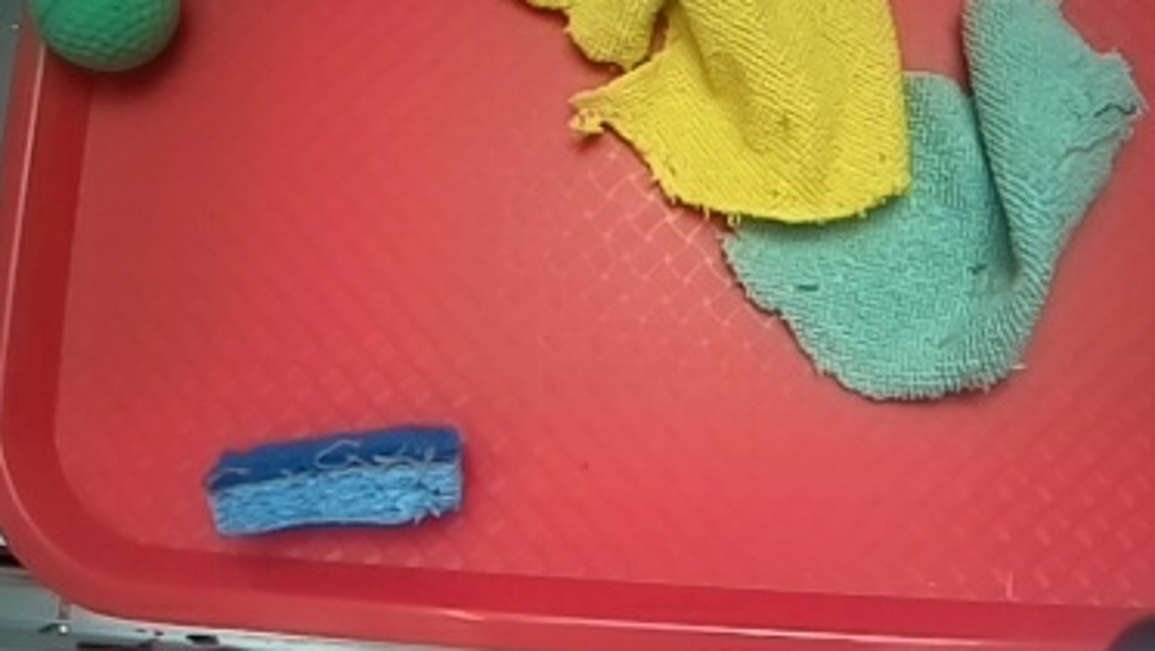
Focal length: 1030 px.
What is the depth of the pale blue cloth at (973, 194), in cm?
30.3
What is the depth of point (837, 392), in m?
0.30
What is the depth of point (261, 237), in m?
0.31
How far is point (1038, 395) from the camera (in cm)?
29.6
